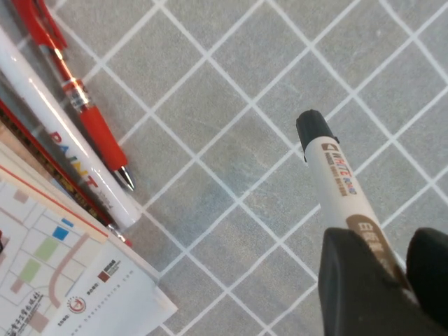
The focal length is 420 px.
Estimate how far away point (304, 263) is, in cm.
27.5
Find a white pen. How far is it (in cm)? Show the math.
Position in the image: (24, 80)
Edges: (51, 137), (71, 121)
Apparent span = √((71 - 51)² + (137 - 121)²) = 26 px
True span ≈ 1.4 cm
Distance = focal length × true span / apparent span = 420 × 1.4 / 26 = 22.6 cm
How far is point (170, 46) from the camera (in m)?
0.247
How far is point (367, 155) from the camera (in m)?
0.263
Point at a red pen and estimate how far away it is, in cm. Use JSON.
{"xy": [33, 12], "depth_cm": 23.2}
